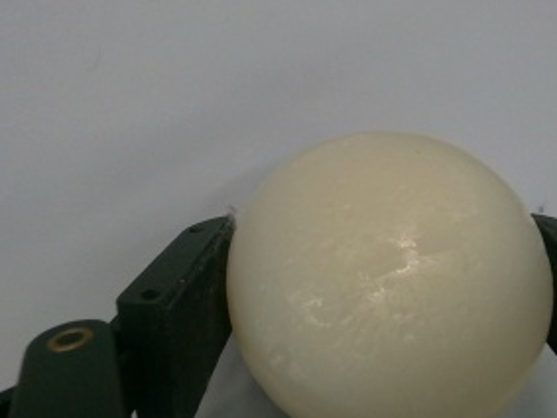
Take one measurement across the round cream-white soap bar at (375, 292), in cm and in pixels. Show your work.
Physical size ≈ 5.8 cm
Opposite edges: (229, 292), (552, 292)
Apparent size = 552 - 229 = 323 px
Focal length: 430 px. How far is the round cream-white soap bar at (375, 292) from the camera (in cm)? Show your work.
Depth = focal length · physical size / apparent size = 430 · 5.8 / 323 = 7.7 cm
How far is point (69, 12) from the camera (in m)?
0.16
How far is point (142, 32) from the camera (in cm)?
15.3
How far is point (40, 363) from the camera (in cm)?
5.9
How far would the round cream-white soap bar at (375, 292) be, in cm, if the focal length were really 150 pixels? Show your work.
Depth = focal length · physical size / apparent size = 150 · 5.8 / 323 = 2.7 cm
